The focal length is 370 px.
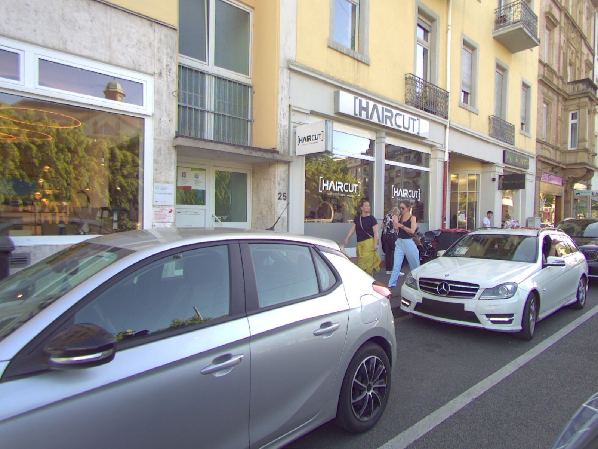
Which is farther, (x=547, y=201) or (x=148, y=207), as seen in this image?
(x=547, y=201)

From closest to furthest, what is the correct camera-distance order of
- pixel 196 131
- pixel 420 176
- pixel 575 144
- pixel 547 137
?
1. pixel 196 131
2. pixel 420 176
3. pixel 547 137
4. pixel 575 144

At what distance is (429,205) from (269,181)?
6.51m

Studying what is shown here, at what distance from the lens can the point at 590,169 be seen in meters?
22.0

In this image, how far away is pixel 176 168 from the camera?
715cm

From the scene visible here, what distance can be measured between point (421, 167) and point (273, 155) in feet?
20.3

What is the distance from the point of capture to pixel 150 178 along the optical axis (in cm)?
603

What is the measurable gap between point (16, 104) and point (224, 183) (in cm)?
450

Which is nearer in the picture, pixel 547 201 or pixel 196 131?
pixel 196 131

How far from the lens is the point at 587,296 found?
269 inches

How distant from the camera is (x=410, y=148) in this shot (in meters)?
11.3

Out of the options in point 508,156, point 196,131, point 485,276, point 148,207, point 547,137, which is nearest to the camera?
point 485,276

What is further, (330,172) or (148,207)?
(330,172)

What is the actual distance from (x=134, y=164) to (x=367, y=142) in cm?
596

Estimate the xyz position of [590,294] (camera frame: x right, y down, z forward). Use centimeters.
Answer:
(618, 142, 794)

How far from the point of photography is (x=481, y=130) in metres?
13.7

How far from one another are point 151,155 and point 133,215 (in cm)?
148

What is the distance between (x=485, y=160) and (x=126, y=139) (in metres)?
14.0

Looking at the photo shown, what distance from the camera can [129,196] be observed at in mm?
7155

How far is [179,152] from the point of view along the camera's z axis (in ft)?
23.4

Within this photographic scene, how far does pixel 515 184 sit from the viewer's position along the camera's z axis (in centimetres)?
1499

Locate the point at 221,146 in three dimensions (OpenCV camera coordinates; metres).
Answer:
(-1.39, -1.34, 6.56)

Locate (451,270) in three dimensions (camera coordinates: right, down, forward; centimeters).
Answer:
(216, 62, 529)
